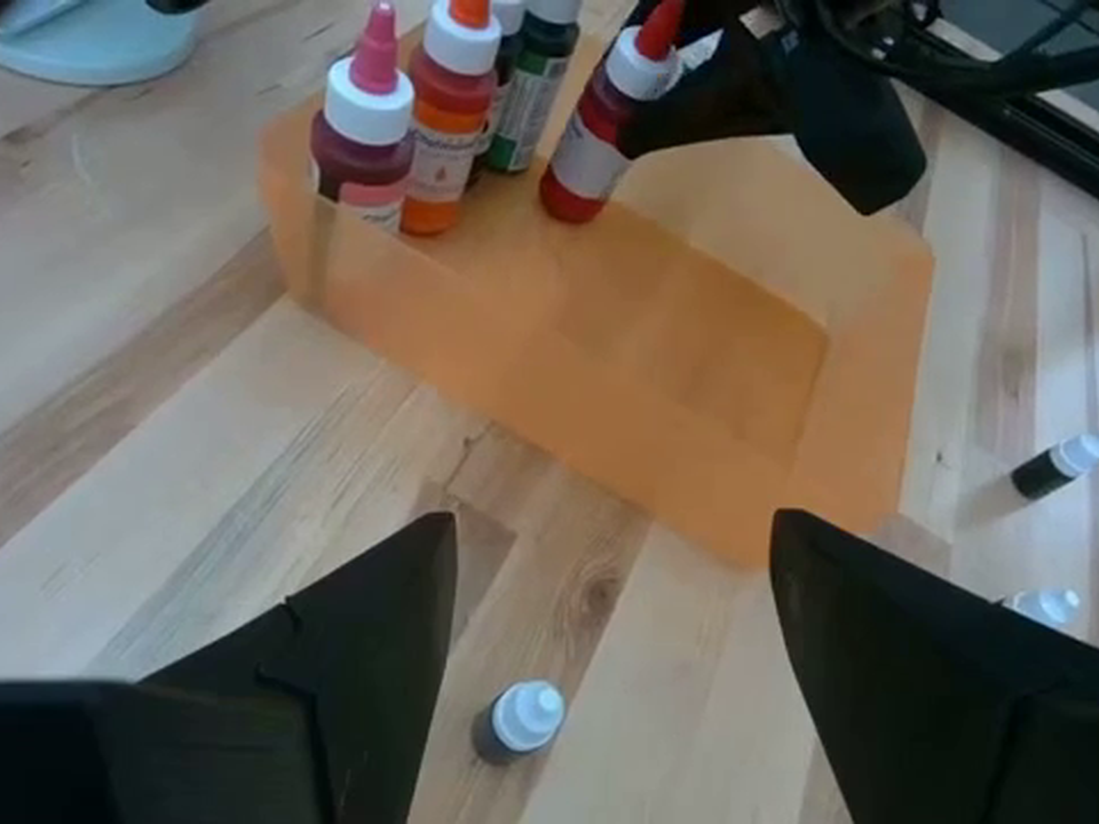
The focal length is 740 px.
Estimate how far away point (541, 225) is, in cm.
37.1
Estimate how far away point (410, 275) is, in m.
0.252
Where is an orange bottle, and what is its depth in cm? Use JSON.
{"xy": [452, 60], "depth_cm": 26.9}
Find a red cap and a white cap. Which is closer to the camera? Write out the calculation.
Red cap: at (655, 53), depth ≈ 30.3 cm
White cap: at (530, 710), depth ≈ 20.2 cm
Compare the depths: 20.2 < 30.3
Closer to the camera: white cap
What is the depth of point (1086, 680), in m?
0.058
